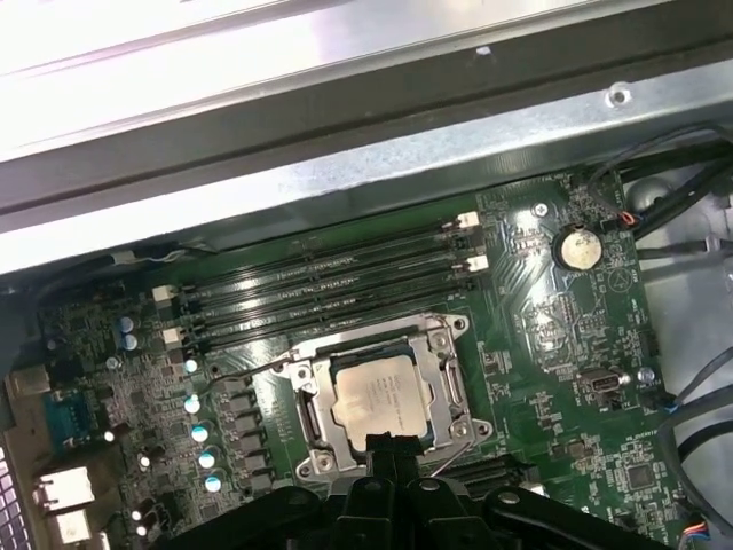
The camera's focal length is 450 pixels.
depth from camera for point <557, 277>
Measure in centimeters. 23.3cm
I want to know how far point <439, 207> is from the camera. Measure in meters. 0.230m
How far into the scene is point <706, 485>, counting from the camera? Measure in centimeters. 25.2cm
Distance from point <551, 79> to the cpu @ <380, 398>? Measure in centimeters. 17.7cm
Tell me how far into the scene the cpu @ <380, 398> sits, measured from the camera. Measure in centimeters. 22.7cm
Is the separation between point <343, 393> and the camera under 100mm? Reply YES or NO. NO
